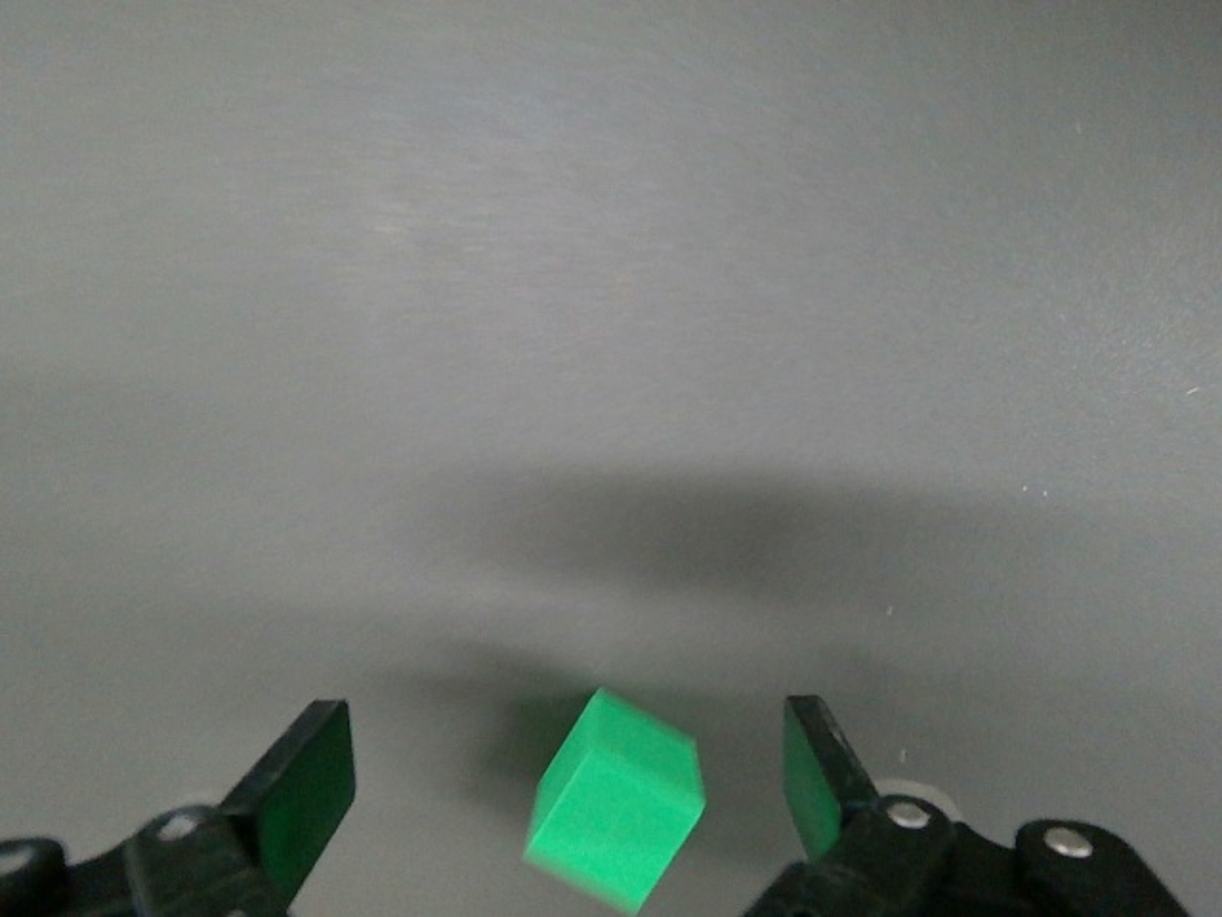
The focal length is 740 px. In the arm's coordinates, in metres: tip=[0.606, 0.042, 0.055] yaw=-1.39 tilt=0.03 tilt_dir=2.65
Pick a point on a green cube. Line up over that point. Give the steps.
Green cube: at (615, 799)
Where the gripper would land: (586, 650)
Offset right in the image ≈ 0.009 m
Offset up in the image ≈ -0.027 m
Image right, in the arm's axes = (cos(yaw), sin(yaw)) = (cos(-1.39), sin(-1.39)) = (0.180, -0.984)
Image up, in the arm's axes = (-sin(yaw), cos(yaw)) = (0.984, 0.180)
Move = offset right × image right + offset up × image up = 0.009 × (0.180, -0.984) + (-0.027) × (0.984, 0.180) = (-0.025, -0.014) m
Goal = tip + move = (0.606, 0.042) + (-0.025, -0.014) = (0.581, 0.028) m
Length of the move = √((-0.025)² + (-0.014)²) = 0.029 m
Lined up to begin with (within 0.02 m)? 0.029 ≥ 0.02, so no
